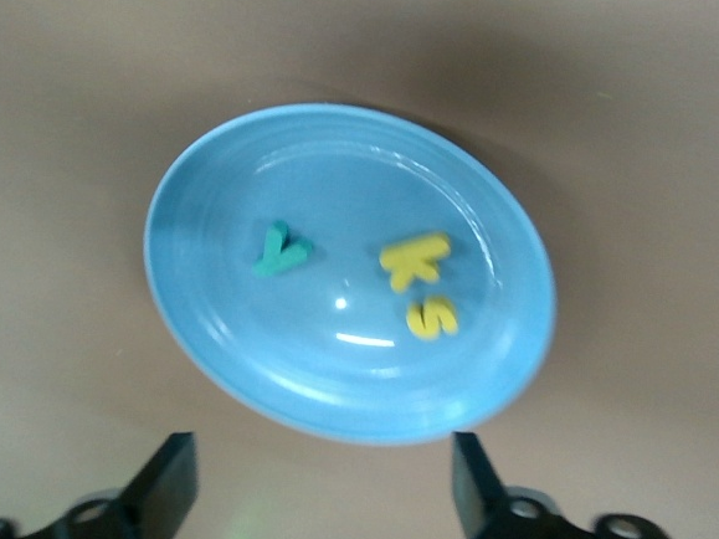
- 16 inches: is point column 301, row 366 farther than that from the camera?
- no
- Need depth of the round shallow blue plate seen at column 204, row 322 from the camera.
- 10.6 inches
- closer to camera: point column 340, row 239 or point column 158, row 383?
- point column 340, row 239
